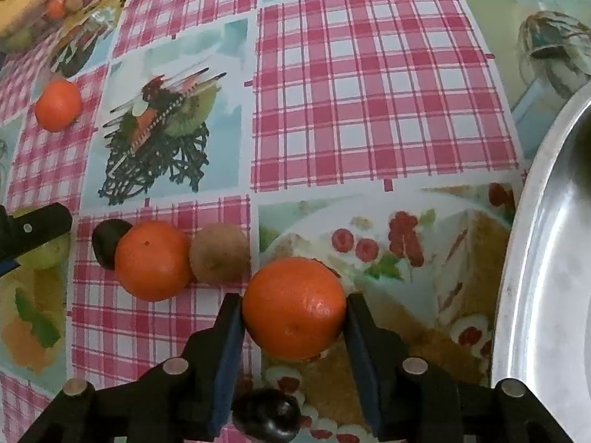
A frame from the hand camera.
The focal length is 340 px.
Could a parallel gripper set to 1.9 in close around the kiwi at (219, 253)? Yes
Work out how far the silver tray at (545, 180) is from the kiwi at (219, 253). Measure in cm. 12.0 cm
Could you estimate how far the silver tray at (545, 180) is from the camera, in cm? Approximately 8.7 cm.
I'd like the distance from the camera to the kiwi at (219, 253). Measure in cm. 12.6 cm or so.
